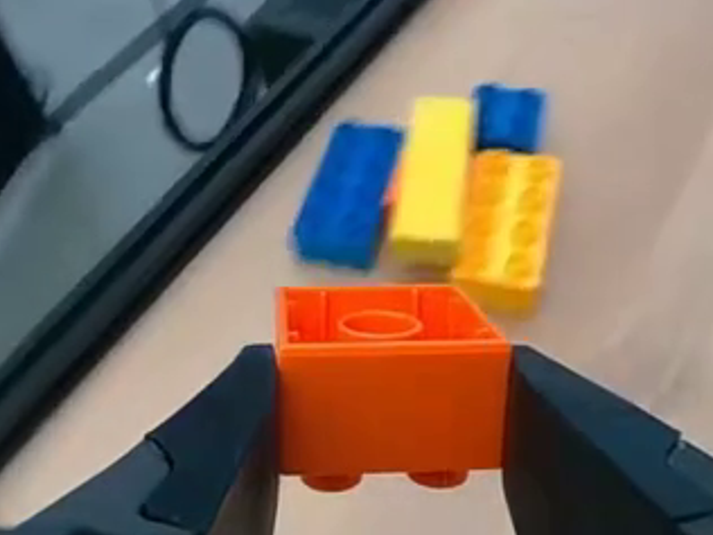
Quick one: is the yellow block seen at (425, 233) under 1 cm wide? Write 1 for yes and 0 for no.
0
